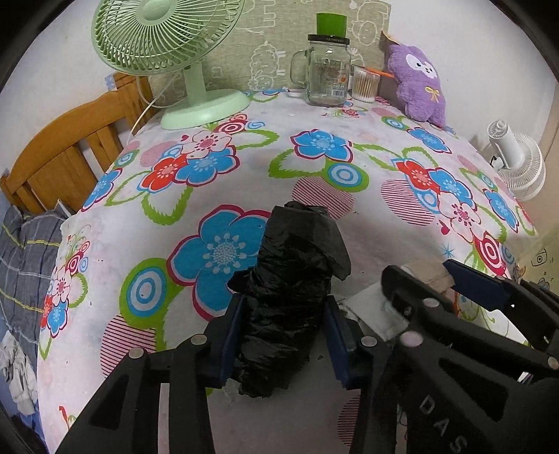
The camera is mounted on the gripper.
The spot at [119, 312] to the black bag roll at [290, 279], how far, in millimetres? Roughly is fine. Answer in JSON. -> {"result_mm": 130}
I want to know how far the desk at [314, 168] is from the camera. (in millimetres) Roughly is fine. Answer in JSON. -> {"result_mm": 204}
Say which is more distant from the camera: the black bag roll at [290, 279] or the spot at [339, 128]. Answer in JSON. -> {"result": "spot at [339, 128]"}
Is it the case that the spot at [201, 107] is closer to the camera than the spot at [119, 312]? Answer in JSON. -> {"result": false}
Where along the depth axis is the spot at [327, 277], counting from the camera, in millimetres? Roughly is fine. Answer in JSON. -> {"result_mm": 105}
Which one is closer up, the spot at [166, 199] or the spot at [324, 385]? Answer in JSON. -> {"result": "spot at [324, 385]"}
